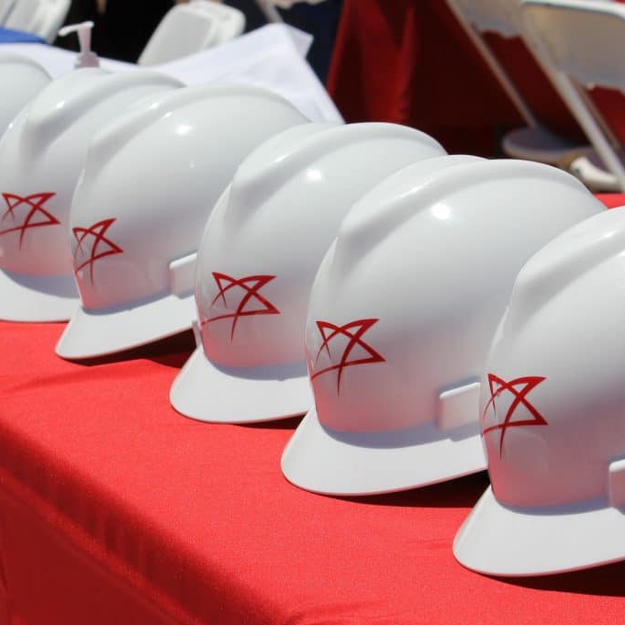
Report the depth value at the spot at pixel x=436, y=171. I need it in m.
1.071

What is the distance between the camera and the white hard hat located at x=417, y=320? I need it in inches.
40.9

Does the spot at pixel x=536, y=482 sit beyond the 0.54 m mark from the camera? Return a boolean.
true

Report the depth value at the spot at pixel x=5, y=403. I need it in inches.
49.4

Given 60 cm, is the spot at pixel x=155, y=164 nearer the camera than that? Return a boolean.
false

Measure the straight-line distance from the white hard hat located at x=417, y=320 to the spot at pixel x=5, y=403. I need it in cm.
35.5

